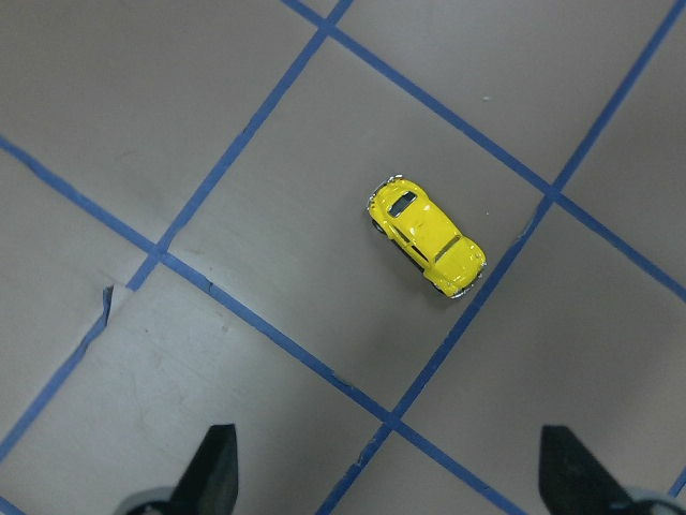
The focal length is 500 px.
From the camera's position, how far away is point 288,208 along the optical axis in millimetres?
422

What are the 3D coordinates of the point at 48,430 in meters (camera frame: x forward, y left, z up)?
(0.407, 0.244, -0.141)

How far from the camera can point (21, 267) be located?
0.41 metres

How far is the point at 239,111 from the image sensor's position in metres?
0.42

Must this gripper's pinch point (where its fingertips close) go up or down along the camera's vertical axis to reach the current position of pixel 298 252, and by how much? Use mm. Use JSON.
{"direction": "up", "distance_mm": 63}

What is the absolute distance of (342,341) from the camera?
42.4cm

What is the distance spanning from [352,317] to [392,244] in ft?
0.24

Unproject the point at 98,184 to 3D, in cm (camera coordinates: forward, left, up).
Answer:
(41.2, 20.6, 6.3)

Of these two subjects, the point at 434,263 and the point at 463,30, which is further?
the point at 463,30

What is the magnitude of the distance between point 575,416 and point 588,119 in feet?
0.86

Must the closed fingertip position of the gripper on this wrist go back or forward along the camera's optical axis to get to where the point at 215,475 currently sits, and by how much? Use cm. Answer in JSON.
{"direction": "back", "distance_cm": 3.7}

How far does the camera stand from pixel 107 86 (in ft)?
1.36

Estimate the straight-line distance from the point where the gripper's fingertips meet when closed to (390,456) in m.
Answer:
0.29

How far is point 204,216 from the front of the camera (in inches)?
16.44

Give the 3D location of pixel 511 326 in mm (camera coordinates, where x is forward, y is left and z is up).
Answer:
(433, -145, -58)

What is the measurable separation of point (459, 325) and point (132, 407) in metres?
0.28

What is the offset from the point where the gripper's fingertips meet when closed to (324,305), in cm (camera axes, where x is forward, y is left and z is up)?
(26.3, 3.1, 1.9)

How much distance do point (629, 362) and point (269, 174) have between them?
1.165ft

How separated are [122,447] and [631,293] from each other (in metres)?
0.46

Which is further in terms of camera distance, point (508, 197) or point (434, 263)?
point (508, 197)

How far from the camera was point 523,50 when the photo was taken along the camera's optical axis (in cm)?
43.7

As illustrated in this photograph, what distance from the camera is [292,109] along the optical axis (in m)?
0.42

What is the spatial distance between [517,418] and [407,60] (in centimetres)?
32.5

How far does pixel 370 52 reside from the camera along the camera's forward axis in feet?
1.41

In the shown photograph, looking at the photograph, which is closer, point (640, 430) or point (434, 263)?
point (434, 263)
